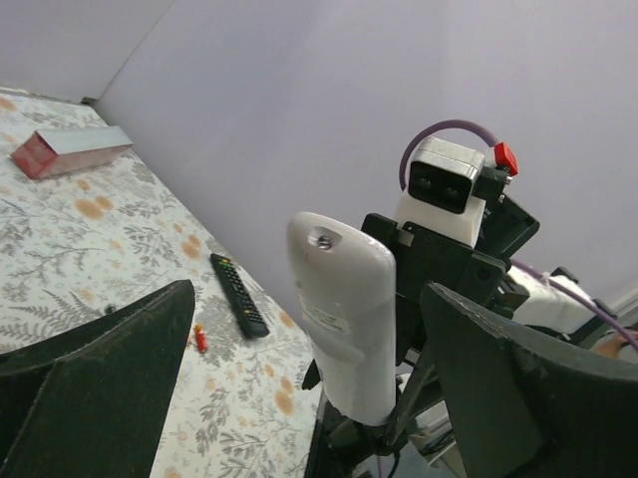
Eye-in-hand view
point (349, 32) range from camera (cm): 72.5
point (144, 294) or point (232, 33) farther away: point (232, 33)
point-to-point distance point (501, 382)–point (308, 188) (cm): 73.1
closest between point (170, 361) and point (554, 160): point (170, 361)
closer to viewer point (501, 382) vs point (308, 188): point (501, 382)
